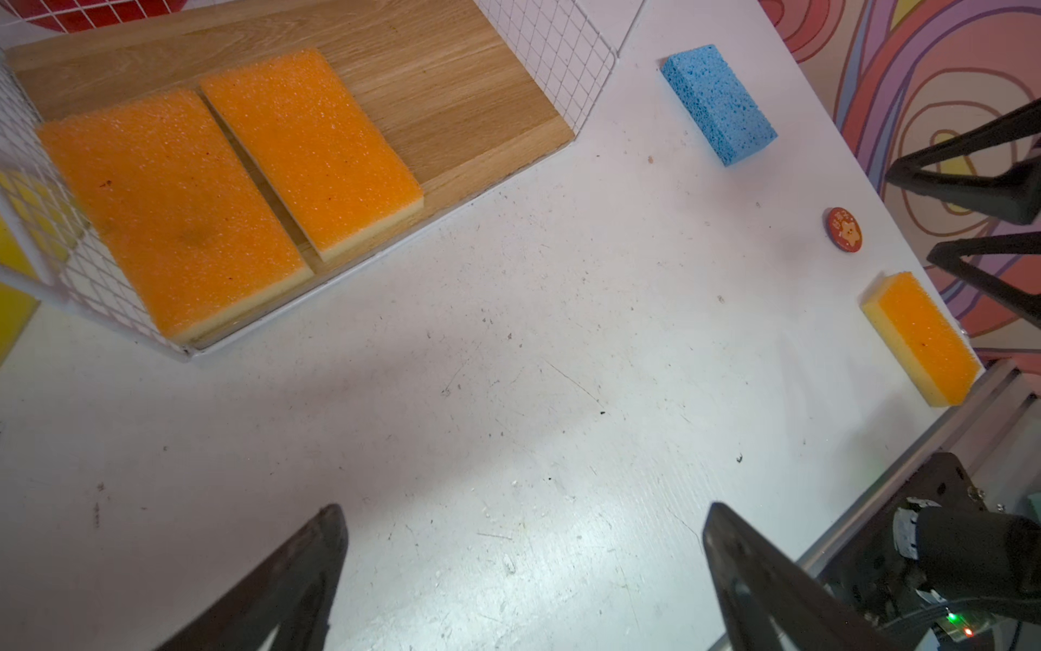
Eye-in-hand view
Check whether the width of the orange rectangular foam sponge seen at <345, 186> is under 100 millimeters.

yes

I need to know which is nearer the camera, the blue sponge seen at <739, 132> or the orange rectangular foam sponge seen at <345, 186>. Reply in plain English.

The nearer to the camera, of the blue sponge seen at <739, 132> and the orange rectangular foam sponge seen at <345, 186>, is the orange rectangular foam sponge.

